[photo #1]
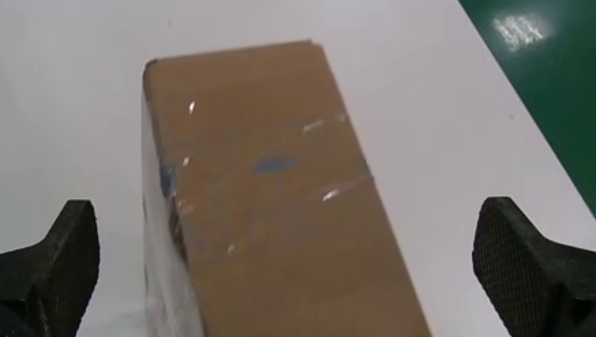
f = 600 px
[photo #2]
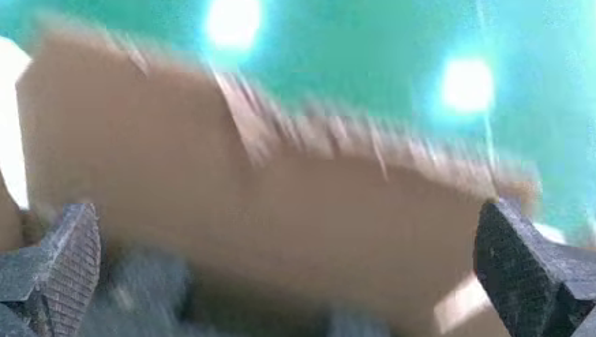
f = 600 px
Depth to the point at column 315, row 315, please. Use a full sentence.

From the viewpoint of this photo, the point at column 315, row 315 is 41.3 cm away.

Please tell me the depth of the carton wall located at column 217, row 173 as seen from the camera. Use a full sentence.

Looking through the camera, the carton wall located at column 217, row 173 is about 32.4 cm away.

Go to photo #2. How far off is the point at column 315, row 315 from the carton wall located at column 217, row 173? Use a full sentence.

The distance of the carton wall located at column 217, row 173 from the point at column 315, row 315 is about 14.4 cm.

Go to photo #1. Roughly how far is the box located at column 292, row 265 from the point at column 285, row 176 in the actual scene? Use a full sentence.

Between the box located at column 292, row 265 and the point at column 285, row 176, the distance is 2.3 cm.

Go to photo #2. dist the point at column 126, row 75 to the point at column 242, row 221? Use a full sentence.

The direct distance between the point at column 126, row 75 and the point at column 242, row 221 works out to 11.4 cm.

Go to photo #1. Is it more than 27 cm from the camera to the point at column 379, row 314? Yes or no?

No

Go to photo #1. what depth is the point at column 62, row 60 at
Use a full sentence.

The distance from the camera to the point at column 62, row 60 is 39.4 cm.

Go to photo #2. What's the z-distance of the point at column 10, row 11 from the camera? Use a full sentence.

Judging by eye, the point at column 10, row 11 is 52.7 cm from the camera.

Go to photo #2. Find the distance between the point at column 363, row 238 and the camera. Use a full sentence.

The point at column 363, row 238 lies at roughly 34.3 cm from the camera.

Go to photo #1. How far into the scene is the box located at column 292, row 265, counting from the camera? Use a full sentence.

The box located at column 292, row 265 sits 13.6 cm from the camera.

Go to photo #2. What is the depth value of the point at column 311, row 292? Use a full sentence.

The depth of the point at column 311, row 292 is 39.4 cm.

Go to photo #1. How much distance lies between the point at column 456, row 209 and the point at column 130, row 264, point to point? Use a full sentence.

The point at column 456, row 209 and the point at column 130, row 264 are 22.6 cm apart.

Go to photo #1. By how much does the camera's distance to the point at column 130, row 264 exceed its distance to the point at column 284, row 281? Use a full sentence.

The front-to-back separation from the point at column 284, row 281 back to the point at column 130, row 264 is 20.8 cm.

